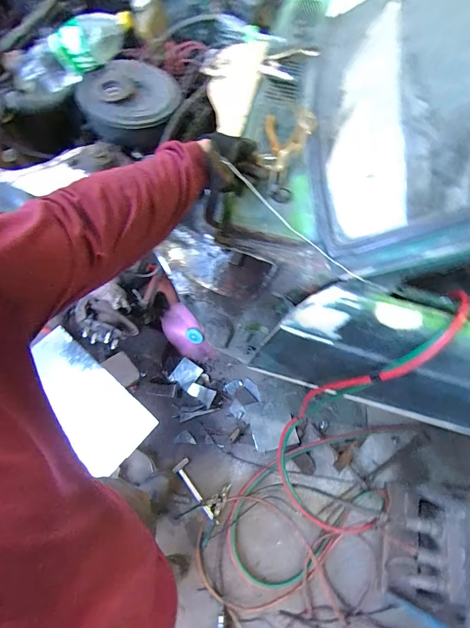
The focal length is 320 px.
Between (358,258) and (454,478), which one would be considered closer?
(358,258)

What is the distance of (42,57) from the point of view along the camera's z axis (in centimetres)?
78.6

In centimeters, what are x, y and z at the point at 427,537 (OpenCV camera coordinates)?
(62.0, 71.7, 102.9)

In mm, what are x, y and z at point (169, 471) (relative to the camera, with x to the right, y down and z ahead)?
(-277, 668, 1369)

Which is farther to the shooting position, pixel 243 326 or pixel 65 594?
pixel 243 326

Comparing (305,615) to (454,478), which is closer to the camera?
(305,615)

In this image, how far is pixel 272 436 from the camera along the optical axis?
58.14 inches

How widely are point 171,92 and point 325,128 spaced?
1.556ft

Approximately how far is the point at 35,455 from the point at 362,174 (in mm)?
1181

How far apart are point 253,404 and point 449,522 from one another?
0.819 meters

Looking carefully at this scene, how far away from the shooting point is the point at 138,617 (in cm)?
34.8

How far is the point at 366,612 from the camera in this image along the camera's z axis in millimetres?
1210

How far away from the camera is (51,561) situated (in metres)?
0.248

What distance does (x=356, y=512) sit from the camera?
132.1 centimetres

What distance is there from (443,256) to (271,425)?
1176 mm

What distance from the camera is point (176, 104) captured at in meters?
0.825

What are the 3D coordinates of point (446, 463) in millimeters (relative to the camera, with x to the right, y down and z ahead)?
(998, 702, 1513)

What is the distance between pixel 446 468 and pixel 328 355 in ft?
4.192

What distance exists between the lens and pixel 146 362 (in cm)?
155.6

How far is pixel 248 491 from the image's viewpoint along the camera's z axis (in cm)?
137.3

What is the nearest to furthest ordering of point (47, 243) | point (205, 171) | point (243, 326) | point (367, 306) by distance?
point (47, 243) → point (205, 171) → point (367, 306) → point (243, 326)

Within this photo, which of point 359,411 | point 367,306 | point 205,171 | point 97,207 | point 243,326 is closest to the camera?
point 97,207

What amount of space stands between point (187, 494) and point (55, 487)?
48.31 inches
